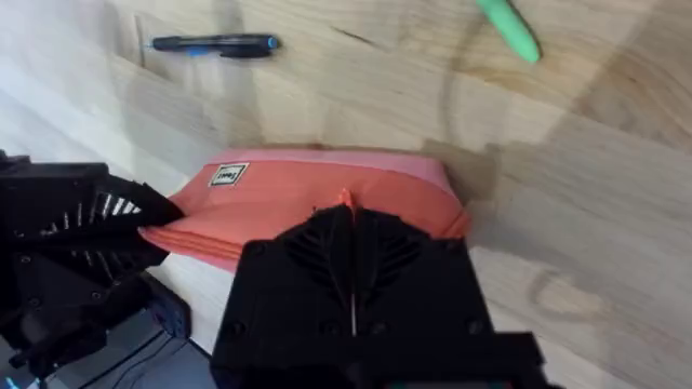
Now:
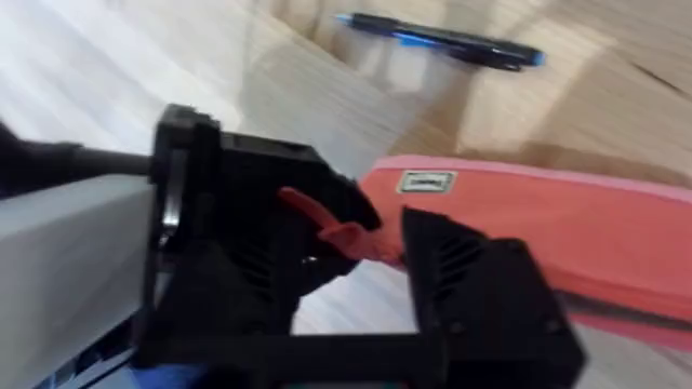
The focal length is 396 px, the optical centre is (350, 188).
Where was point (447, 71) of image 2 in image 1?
[232, 70]
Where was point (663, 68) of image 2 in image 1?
[354, 26]
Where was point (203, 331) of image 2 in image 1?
on the gripper
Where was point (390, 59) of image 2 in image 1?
[198, 70]
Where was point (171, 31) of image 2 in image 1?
[68, 85]
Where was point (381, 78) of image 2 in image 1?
[194, 87]
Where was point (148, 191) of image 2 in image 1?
out of view
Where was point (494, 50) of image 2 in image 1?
[240, 43]
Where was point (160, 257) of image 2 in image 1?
out of view
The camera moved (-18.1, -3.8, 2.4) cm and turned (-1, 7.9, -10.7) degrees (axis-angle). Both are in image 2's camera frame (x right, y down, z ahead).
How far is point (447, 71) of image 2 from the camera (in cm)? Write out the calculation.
Match in image 1: (232, 70)
Lens distortion: small
Without the rotation = (232, 70) rotated by (1, -7.9, 10.7) degrees = (196, 30)
Shift in x = 196 - 447 = -251 px
Pixels from centre = 196 - 350 = -154 px
Depth = (focal length · move right - pixels from centre · move ahead) / shift = (396 · (-18.1) - (-154) · 2.4) / (-251) = (-7167.6 - (-369.6)) / (-251) = -6798 / (-251) = 27.1 cm
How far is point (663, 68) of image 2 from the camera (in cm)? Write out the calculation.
Match in image 1: (354, 26)
Lens distortion: small
Without the rotation = (354, 26) rotated by (1, -7.9, 10.7) degrees = (330, 16)
Shift in x = 330 - 663 = -333 px
Pixels from centre = 330 - 350 = -20 px
Depth = (focal length · move right - pixels from centre · move ahead) / shift = (396 · (-18.1) - (-20) · 2.4) / (-333) = (-7167.6 - (-48)) / (-333) = -7119.6 / (-333) = 21.4 cm
